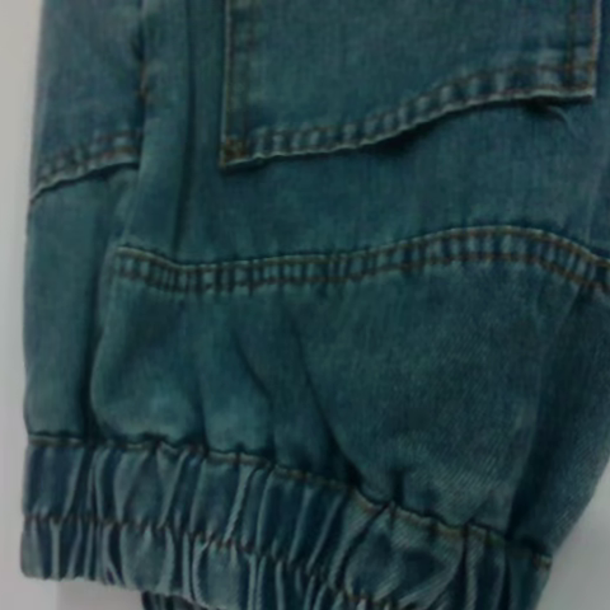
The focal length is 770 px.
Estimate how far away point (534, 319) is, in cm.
18.4
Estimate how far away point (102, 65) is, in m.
0.241
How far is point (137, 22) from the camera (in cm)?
24.2
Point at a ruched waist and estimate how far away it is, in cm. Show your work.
Pixel: (276, 534)
Edge pixels: (26, 519), (509, 543)
Size in the image = √((509 − 26)² + (543 − 519)²) = 484 px
True size ≈ 13.0 cm
Depth = focal length × true size ÷ size in the image = 770 × 13.0 ÷ 484 = 20.7 cm
